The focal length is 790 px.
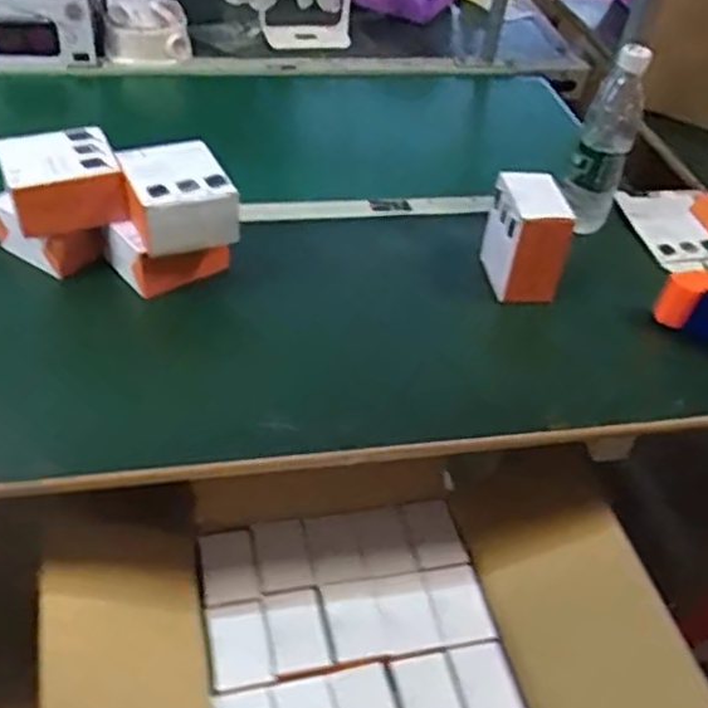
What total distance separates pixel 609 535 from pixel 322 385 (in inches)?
14.74

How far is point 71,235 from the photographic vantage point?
0.860 m

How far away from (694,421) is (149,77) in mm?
985

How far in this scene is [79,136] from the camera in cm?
85.3

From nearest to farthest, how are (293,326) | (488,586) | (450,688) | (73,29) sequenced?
(450,688), (488,586), (293,326), (73,29)

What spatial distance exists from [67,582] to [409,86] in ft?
3.529

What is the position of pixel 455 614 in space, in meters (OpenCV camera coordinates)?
(0.115, 0.295, 0.869)

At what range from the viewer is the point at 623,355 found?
849mm

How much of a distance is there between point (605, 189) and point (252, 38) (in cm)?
66.6

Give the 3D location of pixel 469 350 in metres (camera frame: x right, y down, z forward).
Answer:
(0.135, -0.003, 0.925)

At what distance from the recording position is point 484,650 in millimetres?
843

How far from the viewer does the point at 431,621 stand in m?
0.861

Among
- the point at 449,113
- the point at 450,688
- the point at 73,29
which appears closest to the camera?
the point at 450,688

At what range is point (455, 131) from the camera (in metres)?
1.454

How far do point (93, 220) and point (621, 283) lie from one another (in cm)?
61.4

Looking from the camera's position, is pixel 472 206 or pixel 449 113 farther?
pixel 449 113

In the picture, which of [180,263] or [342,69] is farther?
[342,69]

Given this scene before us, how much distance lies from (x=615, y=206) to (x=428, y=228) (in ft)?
0.854

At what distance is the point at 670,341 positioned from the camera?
881 mm

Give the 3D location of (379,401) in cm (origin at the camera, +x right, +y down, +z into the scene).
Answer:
(3.0, 5.9, 93.9)

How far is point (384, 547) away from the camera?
93.9 centimetres

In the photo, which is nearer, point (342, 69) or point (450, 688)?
point (450, 688)

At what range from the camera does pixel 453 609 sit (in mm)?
875
